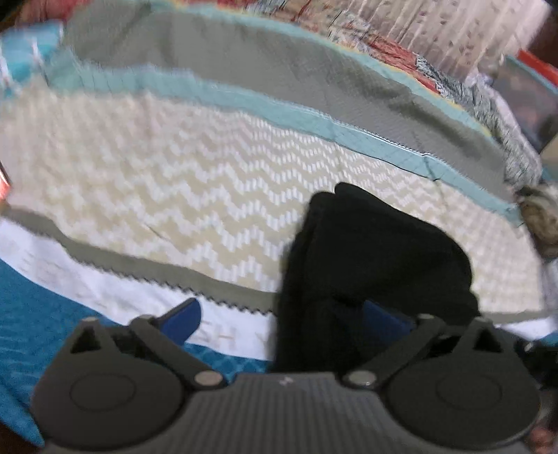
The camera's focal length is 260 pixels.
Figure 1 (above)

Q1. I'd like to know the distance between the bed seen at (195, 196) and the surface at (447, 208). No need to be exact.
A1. Best guess: 16 inches.

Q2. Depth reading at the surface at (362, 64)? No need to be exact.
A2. About 20 inches.

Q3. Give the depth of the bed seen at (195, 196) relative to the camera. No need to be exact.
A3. The depth is 10 inches.

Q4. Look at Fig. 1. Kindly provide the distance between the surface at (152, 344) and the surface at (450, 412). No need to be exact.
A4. About 3 inches apart.

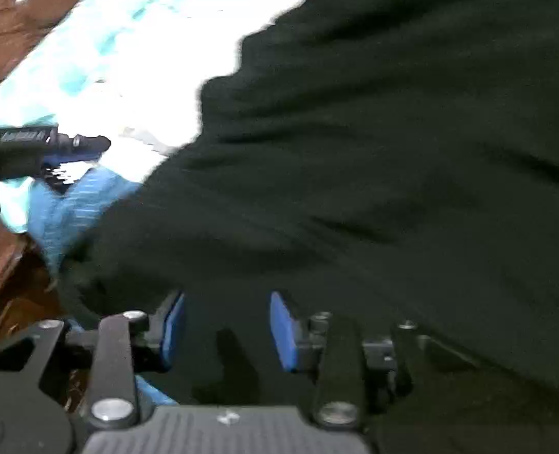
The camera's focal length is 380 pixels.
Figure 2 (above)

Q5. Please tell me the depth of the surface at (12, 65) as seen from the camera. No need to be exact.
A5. The surface at (12, 65) sits about 30 inches away.

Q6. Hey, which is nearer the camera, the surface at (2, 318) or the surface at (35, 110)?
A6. Going with the surface at (2, 318).

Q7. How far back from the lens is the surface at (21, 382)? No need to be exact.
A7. Approximately 2 inches.

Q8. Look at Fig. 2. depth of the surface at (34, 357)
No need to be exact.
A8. It's roughly 3 inches from the lens.

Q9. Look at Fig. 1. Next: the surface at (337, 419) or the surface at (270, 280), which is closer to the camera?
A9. Closer: the surface at (337, 419)

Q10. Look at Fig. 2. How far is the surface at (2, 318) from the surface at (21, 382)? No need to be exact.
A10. It's about 26 inches.

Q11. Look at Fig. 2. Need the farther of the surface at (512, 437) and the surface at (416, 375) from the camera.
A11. Probably the surface at (416, 375).

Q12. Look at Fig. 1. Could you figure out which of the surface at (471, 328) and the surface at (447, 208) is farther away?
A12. The surface at (447, 208) lies farther out.

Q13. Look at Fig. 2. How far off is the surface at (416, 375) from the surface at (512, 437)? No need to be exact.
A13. About 1 inch apart.

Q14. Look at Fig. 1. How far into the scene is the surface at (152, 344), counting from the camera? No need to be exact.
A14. Maybe 3 inches.

